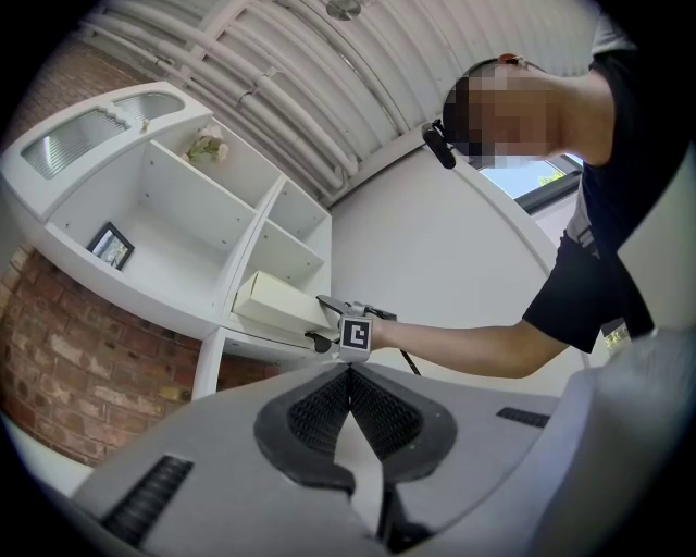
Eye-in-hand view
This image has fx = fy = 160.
Am I right that the flat cream box seen at (277,300) is closer to the camera than the point at (314,309), or not? True or false?
=> True.
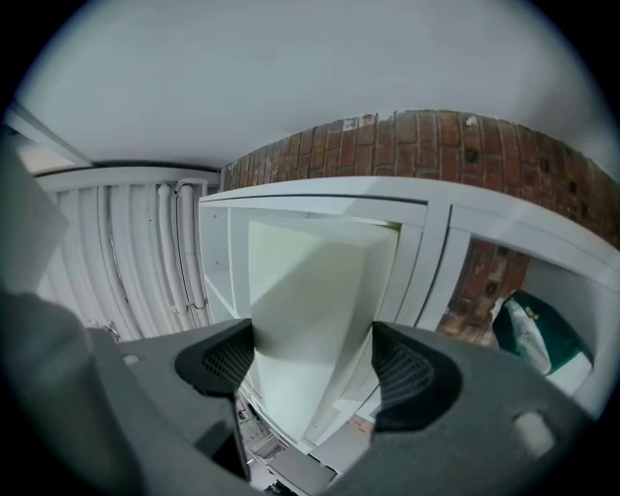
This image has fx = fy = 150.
Am I right that the point at (214,240) is closer to the camera than the point at (252,334), or not? True or false?
=> False.
